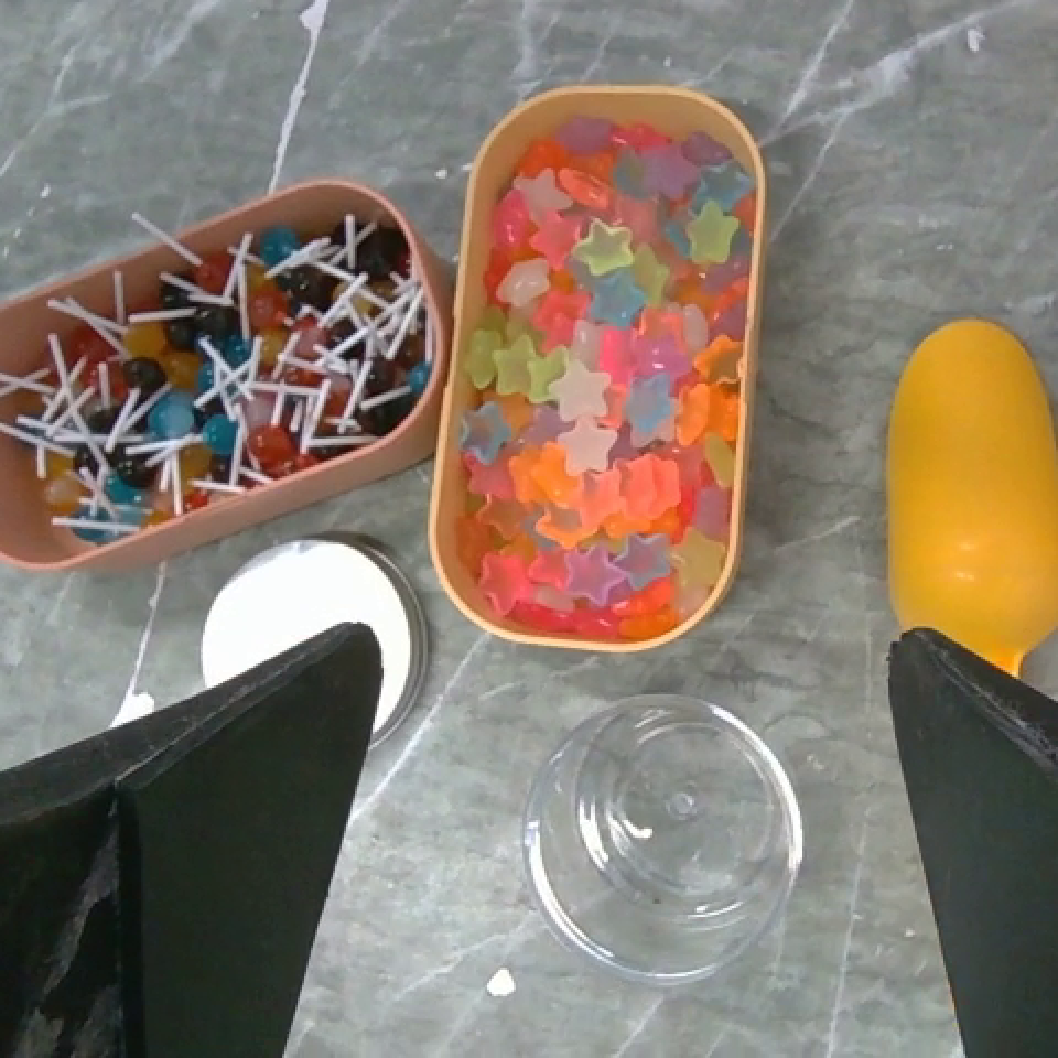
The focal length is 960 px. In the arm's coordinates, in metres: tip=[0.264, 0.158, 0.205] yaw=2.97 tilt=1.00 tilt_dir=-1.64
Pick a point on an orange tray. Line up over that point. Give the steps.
Orange tray: pixel (7, 342)
Going straight down, the gripper lands at: (744, 642)
Offset right in the image ≈ -0.270 m
Offset up in the image ≈ 0.111 m
Image right, in the arm's axes = (cos(yaw), sin(yaw)) = (cos(2.97), sin(2.97)) = (-0.985, 0.171)
Image up, in the arm's axes = (-sin(yaw), cos(yaw)) = (-0.171, -0.985)
Move = offset right × image right + offset up × image up = -0.270 × (-0.985, 0.171) + 0.111 × (-0.171, -0.985) = (0.247, -0.156) m
New position = tip + move = (0.264, 0.158) + (0.247, -0.156) = (0.511, 0.002) m
Distance to move = √(0.247² + (-0.156)²) = 0.292 m
Lined up before moving (within 0.02 m)? 0.292 ≥ 0.02, so no
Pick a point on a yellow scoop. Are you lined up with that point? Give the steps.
Yellow scoop: pixel (979, 534)
Going straight down, the gripper lands at: (744, 642)
Offset right in the image ≈ 0.077 m
Offset up in the image ≈ 0.035 m
Image right, in the arm's axes = (cos(yaw), sin(yaw)) = (cos(2.97), sin(2.97)) = (-0.985, 0.171)
Image up, in the arm's axes = (-sin(yaw), cos(yaw)) = (-0.171, -0.985)
Move = offset right × image right + offset up × image up = 0.077 × (-0.985, 0.171) + 0.035 × (-0.171, -0.985) = (-0.082, -0.021) m
New position = tip + move = (0.264, 0.158) + (-0.082, -0.021) = (0.182, 0.137) m
Distance to move = √((-0.082)² + (-0.021)²) = 0.085 m
Lined up (within 0.02 m)? 0.085 ≥ 0.02, so no
